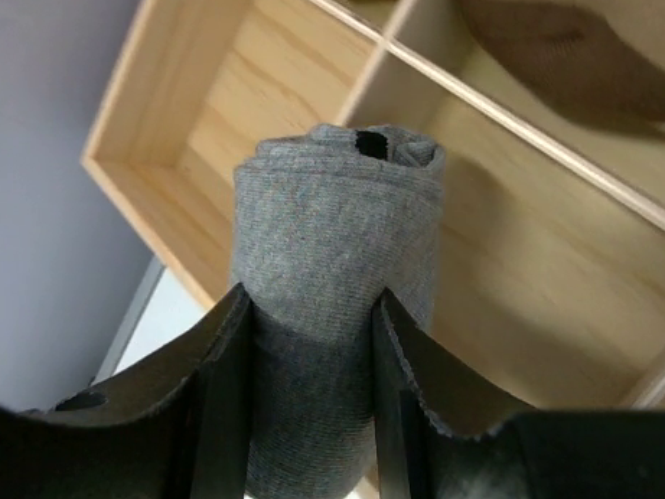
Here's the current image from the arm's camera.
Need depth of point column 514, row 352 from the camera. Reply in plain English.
Depth: 0.188 m.
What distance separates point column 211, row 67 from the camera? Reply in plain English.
Looks like 0.261 m.
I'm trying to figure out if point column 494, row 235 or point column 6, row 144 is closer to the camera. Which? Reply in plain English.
point column 494, row 235
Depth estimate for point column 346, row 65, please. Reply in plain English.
That's 0.223 m.
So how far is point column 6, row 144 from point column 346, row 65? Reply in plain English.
Just about 0.159 m.
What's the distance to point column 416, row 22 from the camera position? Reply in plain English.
It's about 0.161 m away.
